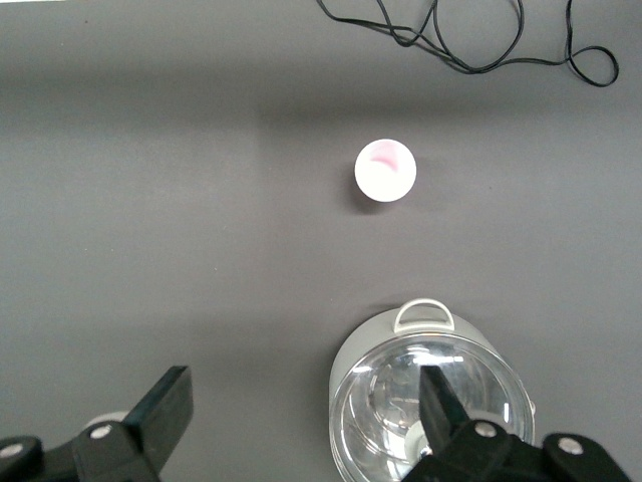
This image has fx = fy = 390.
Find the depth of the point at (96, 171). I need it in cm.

58.7

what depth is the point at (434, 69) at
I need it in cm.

55.4

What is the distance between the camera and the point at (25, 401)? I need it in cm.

61.9

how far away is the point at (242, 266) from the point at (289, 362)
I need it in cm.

16.3

